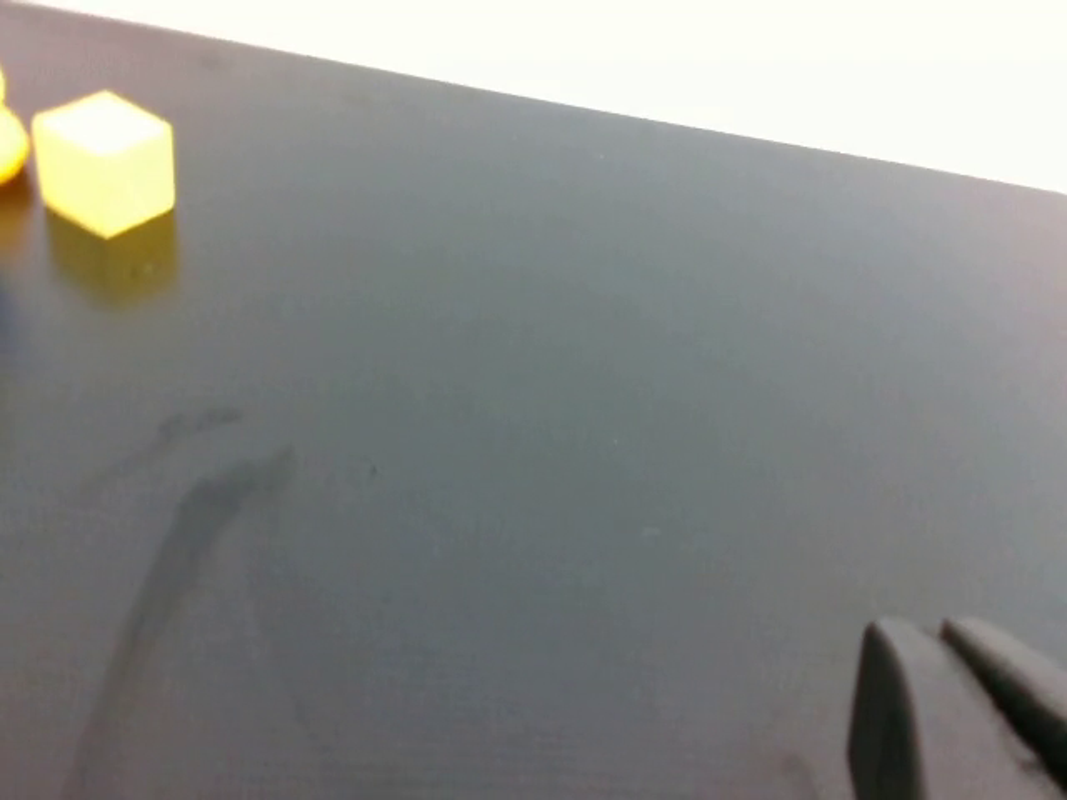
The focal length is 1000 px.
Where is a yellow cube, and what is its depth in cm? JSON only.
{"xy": [105, 150], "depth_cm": 37.7}
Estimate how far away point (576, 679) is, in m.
0.281
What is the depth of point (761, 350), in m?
0.411
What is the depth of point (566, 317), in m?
0.404
